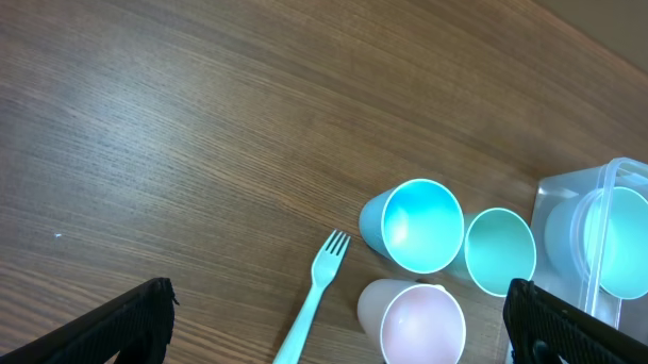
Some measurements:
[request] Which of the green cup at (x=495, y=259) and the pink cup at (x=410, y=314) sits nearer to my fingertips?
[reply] pink cup
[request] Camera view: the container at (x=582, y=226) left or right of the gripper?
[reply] right
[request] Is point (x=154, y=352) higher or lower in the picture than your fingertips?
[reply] lower
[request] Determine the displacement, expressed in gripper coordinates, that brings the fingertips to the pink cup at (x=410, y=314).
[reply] right 59 mm, down 164 mm and forward 139 mm
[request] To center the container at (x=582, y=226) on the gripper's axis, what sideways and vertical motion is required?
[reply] right 237 mm and down 123 mm
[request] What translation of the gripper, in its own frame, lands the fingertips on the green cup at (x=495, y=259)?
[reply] right 150 mm, down 150 mm and forward 193 mm
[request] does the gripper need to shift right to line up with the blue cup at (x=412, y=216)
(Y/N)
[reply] Y
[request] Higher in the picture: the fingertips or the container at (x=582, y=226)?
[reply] the container at (x=582, y=226)
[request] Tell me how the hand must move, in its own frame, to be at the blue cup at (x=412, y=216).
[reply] right 72 mm, down 122 mm and forward 226 mm
